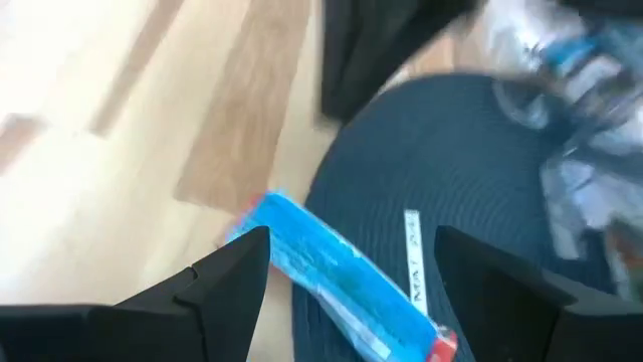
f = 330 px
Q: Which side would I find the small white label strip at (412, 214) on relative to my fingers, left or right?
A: right
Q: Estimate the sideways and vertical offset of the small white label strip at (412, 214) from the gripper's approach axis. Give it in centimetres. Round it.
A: Right by 5 cm, down by 3 cm.
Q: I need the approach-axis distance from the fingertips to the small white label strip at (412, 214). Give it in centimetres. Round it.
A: 8 cm.
